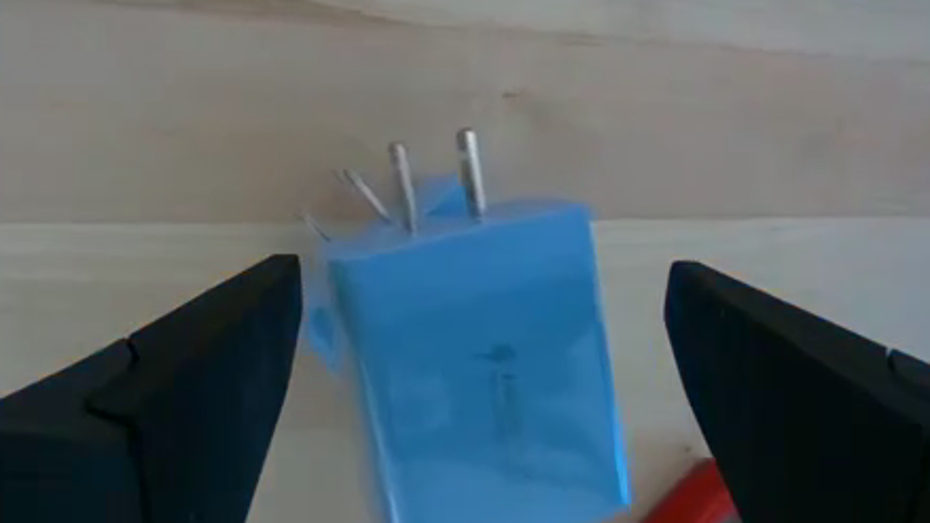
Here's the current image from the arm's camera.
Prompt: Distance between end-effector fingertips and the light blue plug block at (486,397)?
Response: 1.8 cm

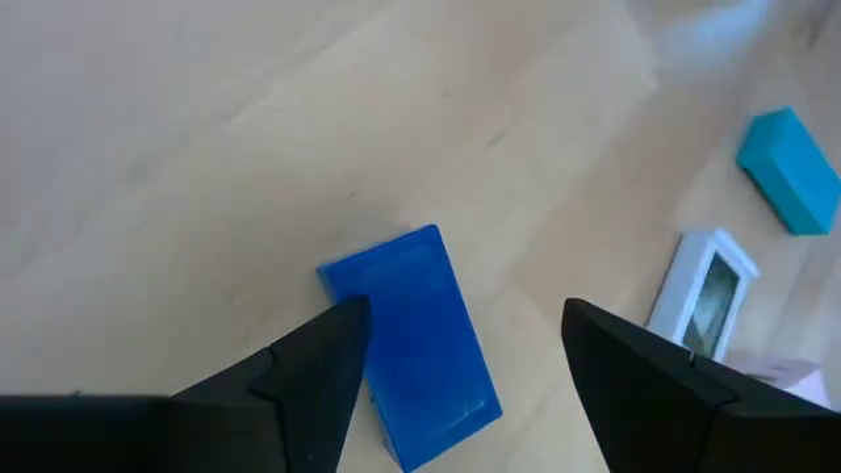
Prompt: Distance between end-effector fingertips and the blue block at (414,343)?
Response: 1.9 cm

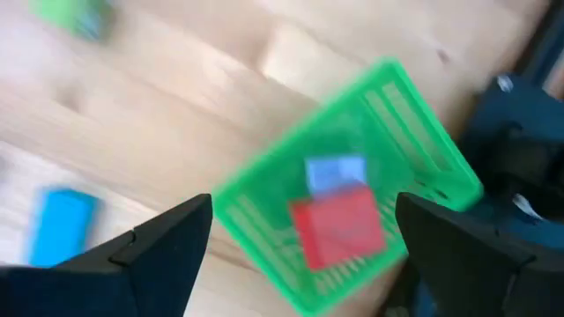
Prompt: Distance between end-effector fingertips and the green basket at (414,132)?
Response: 14.0 cm

